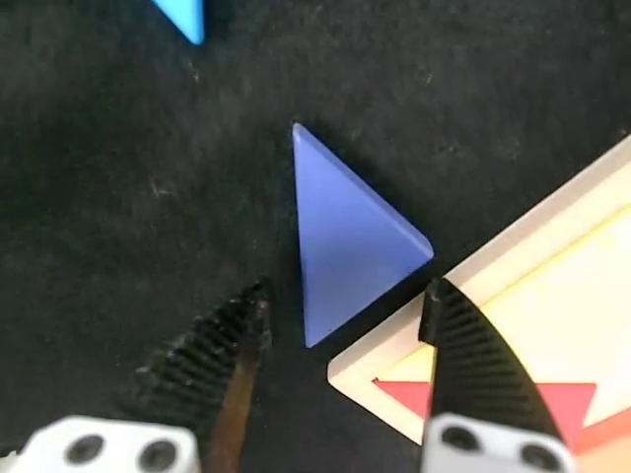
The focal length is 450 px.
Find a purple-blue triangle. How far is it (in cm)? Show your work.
Location: (345, 237)
Edges: (297, 235), (416, 228)
Span in pixels = √((416 - 297)² + (235 - 228)²) = 119 px
True span ≈ 3.1 cm
Depth = focal length · true span / span in pixels = 450 · 3.1 / 119 = 11.7 cm
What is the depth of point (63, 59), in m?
0.098
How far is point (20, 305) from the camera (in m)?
0.134
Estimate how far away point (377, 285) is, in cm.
12.2
